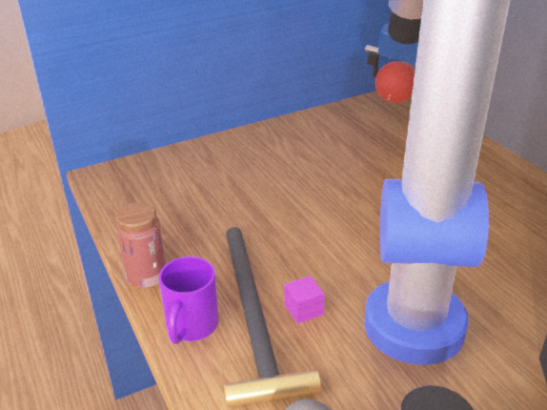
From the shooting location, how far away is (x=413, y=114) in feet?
2.129

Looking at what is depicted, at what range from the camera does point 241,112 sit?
128.5 cm

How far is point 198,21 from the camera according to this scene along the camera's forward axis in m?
1.140

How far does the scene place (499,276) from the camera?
0.919m

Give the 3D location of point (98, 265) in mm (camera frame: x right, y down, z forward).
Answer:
(-367, 127, 1314)

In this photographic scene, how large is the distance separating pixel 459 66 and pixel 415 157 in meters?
0.112

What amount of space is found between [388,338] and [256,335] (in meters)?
0.161

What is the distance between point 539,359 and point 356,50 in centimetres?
76.4

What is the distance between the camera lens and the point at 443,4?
0.564 meters

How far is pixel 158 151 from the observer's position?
48.23 inches

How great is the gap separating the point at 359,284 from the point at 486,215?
0.864 ft

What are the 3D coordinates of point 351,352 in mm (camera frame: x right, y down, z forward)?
(97, 185, 807)

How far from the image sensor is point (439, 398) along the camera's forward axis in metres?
0.599

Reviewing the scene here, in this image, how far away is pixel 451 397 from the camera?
0.600 m

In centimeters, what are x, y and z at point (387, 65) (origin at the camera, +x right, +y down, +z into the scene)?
(20.6, -25.3, 116.4)

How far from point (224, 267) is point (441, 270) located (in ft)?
1.102

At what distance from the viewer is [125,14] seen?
1.071 m
